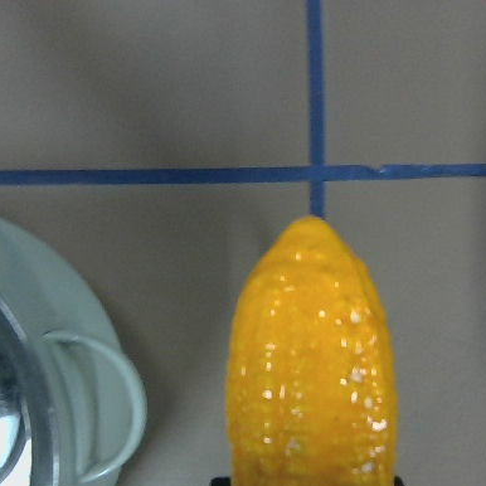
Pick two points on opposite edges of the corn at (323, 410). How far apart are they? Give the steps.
Real span ≈ 3.9 cm
Opposite edges: (226, 410), (397, 410)
Apparent span = 397 - 226 = 171 px
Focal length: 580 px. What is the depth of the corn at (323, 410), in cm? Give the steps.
Distance = focal length · real span / apparent span = 580 · 3.9 / 171 = 13.2 cm
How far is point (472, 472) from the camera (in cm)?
38.7
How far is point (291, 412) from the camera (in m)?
0.126
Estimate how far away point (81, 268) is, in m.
0.388
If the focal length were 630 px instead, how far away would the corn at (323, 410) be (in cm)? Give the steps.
Distance = focal length · real span / apparent span = 630 · 3.9 / 171 = 14.4 cm
